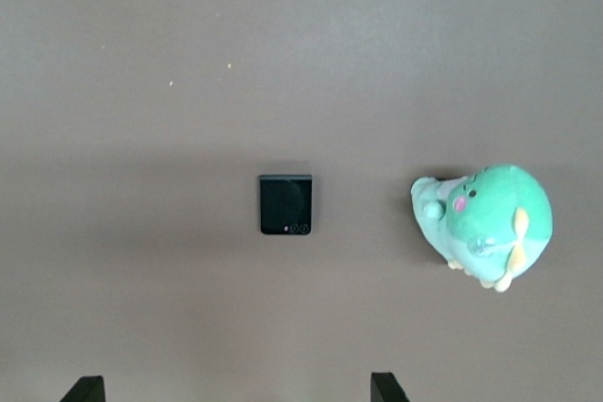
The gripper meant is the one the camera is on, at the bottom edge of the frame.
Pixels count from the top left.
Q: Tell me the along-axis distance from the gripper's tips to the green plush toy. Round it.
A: 0.29 metres
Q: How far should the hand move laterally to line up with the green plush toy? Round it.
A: 0.23 metres to the right
